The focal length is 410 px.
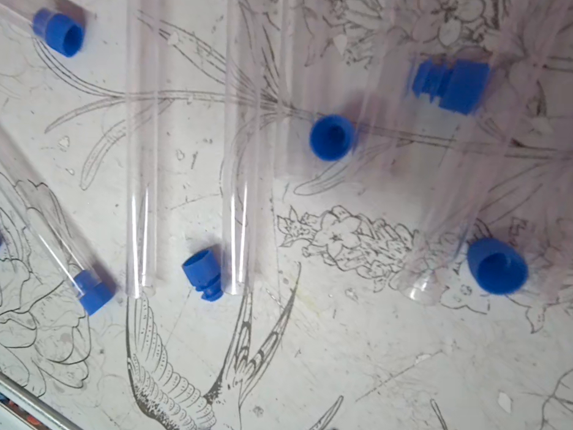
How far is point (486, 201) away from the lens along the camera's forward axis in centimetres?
17.3

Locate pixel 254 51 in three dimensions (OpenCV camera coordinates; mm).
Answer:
(-14, -62, 172)

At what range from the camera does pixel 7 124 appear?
195 mm

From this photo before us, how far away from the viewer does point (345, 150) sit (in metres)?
0.16

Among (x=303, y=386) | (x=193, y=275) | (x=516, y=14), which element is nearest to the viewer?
(x=516, y=14)

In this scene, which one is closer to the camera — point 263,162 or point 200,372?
point 263,162

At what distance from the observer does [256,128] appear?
0.18 m

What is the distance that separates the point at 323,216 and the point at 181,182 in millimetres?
66

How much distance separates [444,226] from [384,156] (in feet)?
0.11

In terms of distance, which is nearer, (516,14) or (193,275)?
(516,14)

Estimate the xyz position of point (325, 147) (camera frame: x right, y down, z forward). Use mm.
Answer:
(12, -23, 160)

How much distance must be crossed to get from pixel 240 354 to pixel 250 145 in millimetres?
96

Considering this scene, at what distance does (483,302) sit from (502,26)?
93 mm

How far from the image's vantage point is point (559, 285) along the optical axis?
0.579 ft

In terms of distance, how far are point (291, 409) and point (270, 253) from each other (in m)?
0.07

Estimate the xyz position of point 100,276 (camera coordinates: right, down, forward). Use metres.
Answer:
(-0.101, 0.031, 0.207)

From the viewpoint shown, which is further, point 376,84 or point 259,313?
point 259,313

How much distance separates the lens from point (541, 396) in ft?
0.61

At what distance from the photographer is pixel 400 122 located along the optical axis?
0.17 meters

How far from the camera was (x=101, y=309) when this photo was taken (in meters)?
0.21

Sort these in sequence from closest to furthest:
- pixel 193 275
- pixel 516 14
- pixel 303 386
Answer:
1. pixel 516 14
2. pixel 193 275
3. pixel 303 386

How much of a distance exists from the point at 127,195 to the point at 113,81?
0.166ft

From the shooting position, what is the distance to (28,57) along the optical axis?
0.19 meters
